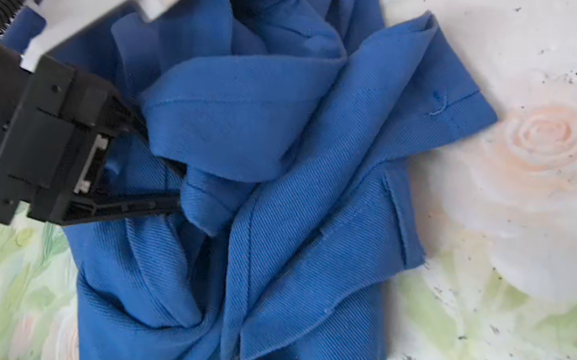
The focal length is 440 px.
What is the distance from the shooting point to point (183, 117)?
0.706 ft

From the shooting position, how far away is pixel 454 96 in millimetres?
257

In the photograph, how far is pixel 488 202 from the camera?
0.238 metres

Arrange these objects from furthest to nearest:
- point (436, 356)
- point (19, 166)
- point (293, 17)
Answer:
point (293, 17) > point (436, 356) > point (19, 166)

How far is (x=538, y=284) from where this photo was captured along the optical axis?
214 millimetres

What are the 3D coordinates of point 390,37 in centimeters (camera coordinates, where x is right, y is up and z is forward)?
(5.7, 7.4, 24.4)

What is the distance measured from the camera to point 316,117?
0.796 ft

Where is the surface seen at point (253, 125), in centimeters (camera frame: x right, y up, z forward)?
(-1.8, 2.6, 22.3)

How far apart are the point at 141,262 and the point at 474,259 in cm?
17.6

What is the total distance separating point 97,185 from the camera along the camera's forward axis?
215 millimetres

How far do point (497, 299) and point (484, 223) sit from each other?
0.119 feet

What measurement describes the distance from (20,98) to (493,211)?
9.26 inches

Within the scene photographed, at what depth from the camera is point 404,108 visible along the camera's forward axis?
0.851ft

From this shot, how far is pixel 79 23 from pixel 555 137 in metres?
0.245

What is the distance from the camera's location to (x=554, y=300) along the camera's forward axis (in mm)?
209

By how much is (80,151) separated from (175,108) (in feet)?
0.153

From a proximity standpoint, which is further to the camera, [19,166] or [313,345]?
[313,345]

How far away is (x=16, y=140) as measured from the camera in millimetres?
175

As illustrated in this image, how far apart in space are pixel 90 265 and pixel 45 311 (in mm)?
227

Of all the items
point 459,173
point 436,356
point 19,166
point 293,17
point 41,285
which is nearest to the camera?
point 19,166

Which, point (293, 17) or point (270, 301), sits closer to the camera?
point (270, 301)

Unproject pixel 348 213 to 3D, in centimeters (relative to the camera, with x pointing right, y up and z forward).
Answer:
(3.2, -1.7, 23.8)

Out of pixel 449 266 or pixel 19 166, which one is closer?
pixel 19 166
